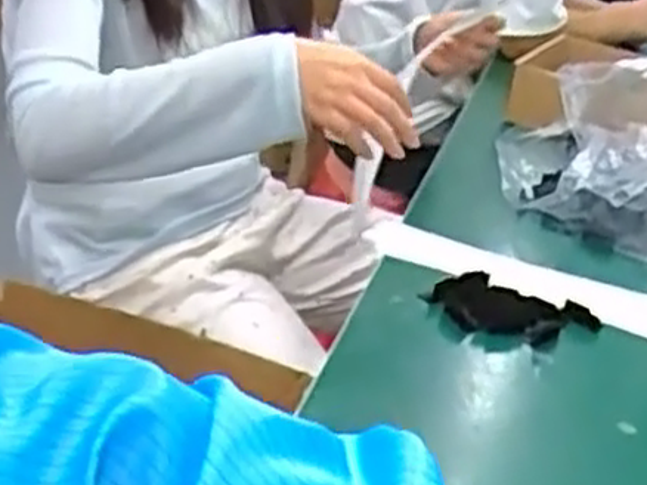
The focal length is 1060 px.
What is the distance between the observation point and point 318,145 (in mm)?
1829

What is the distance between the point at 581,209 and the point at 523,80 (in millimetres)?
295

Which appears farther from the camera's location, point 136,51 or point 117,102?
point 136,51

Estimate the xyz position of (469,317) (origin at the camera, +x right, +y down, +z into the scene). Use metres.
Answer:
(0.112, 0.057, 0.821)

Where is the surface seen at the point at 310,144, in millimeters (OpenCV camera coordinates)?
(-22, -170, 1820)

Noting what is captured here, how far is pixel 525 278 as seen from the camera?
2.918 ft

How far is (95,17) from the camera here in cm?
105.6

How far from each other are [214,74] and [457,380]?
321 millimetres

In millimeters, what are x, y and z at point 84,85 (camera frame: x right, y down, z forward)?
(-207, -136, 905)

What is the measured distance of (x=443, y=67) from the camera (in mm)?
1146

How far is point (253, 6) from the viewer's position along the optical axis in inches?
46.22

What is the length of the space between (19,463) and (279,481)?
0.259ft

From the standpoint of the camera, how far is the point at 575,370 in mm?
809

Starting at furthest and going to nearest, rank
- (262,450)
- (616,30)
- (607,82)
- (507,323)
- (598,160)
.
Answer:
(616,30) → (607,82) → (598,160) → (507,323) → (262,450)

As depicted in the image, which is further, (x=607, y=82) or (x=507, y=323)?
(x=607, y=82)

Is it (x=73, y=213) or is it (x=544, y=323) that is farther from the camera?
(x=73, y=213)

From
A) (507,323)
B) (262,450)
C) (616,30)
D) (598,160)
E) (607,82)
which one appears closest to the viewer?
(262,450)

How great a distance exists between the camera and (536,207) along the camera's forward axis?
1.006m

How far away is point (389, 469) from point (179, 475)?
7.3 centimetres

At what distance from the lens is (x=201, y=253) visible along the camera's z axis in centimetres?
120.4

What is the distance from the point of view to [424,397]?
31.66 inches

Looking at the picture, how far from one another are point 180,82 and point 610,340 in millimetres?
407

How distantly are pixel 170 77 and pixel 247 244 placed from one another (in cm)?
41.2
